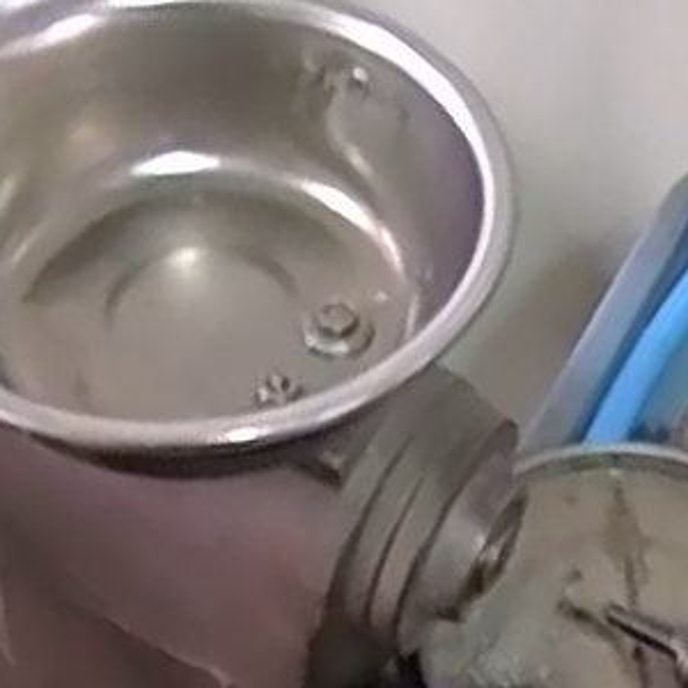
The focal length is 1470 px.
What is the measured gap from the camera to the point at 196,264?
0.49 meters

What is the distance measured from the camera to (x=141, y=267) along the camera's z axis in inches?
19.28

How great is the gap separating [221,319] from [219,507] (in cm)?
6.3

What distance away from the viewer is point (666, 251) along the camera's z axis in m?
0.69

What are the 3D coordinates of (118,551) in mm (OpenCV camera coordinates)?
(-75, 70, 504)

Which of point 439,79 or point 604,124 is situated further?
point 604,124

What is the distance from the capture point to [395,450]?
44.4 cm

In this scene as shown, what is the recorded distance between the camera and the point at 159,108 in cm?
48.2

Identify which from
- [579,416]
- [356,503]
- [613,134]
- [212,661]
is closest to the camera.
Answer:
[356,503]

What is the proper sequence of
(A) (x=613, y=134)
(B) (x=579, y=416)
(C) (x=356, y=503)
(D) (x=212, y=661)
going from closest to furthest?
(C) (x=356, y=503) < (D) (x=212, y=661) < (B) (x=579, y=416) < (A) (x=613, y=134)

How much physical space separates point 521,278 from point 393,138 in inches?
20.38

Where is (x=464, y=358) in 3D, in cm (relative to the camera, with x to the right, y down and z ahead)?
(8.0, 1.0, 97.5)

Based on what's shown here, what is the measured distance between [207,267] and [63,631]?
159 mm

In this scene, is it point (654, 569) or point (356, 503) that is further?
point (654, 569)

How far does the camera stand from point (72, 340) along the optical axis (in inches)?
18.37

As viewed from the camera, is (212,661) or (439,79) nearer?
(439,79)

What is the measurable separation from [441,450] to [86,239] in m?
0.14

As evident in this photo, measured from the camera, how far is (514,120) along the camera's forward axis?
3.039 ft

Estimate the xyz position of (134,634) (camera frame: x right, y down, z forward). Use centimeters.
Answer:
(-7.4, 10.3, 53.1)

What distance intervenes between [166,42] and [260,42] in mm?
30

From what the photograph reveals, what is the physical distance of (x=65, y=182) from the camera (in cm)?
47.8

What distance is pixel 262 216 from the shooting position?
497 millimetres

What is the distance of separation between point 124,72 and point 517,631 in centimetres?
23.3
